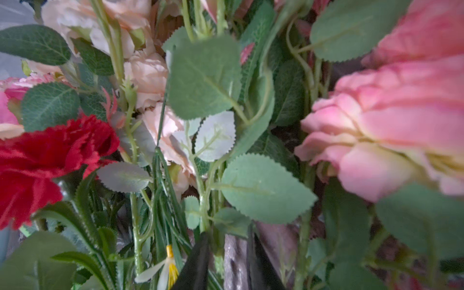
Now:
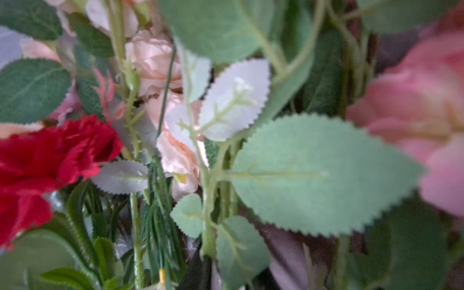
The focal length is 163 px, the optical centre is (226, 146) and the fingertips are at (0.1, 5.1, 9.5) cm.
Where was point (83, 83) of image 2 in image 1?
[86, 97]
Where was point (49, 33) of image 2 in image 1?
[59, 58]
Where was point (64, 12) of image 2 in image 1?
[70, 38]
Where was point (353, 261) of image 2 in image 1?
[317, 244]
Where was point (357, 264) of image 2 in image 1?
[319, 246]
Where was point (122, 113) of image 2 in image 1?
[122, 124]
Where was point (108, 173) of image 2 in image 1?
[110, 172]
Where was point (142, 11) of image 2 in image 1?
[137, 35]
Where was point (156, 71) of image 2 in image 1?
[151, 86]
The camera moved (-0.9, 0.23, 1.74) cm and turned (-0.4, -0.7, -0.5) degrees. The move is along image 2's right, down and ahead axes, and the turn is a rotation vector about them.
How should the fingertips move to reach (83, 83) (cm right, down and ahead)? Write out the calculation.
Match in image 1: (86, 97)
Lens distortion: small, but non-square pixels can throw off triangulation
Depth by eye: about 9.6 cm
Right of the camera: about -8.4 cm
Down from the camera: about -3.4 cm
Offset = (right, down, depth) - fingertips = (-8.4, -3.4, 9.6) - (0.1, 5.1, 9.5) = (-8.5, -8.5, 0.1) cm
Is that point where the fingertips would close? no
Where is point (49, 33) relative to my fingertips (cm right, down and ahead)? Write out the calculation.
Match in image 1: (59, 58)
Lens distortion: small
Corrected for the turn = (59, 58) rotated by (0.4, 0.7, 0.5) degrees = (63, 56)
Parallax in y = 56 - 33 = 23 px
Pixels from centre = 56 - 146 = -90 px
Depth = (focal length * move down - pixels from centre * move ahead) / parallax = (163 * 0.23 - (-90) * 1.74) / 23 = (37.49 - (-156.6)) / 23 = 194.09 / 23 = 8.4 cm
Right of the camera: about -9.2 cm
Down from the camera: about -5.5 cm
Offset = (right, down, depth) - fingertips = (-9.2, -5.5, 8.4) - (0.1, 5.1, 9.5) = (-9.3, -10.6, -1.1) cm
Is that point where the fingertips would close? no
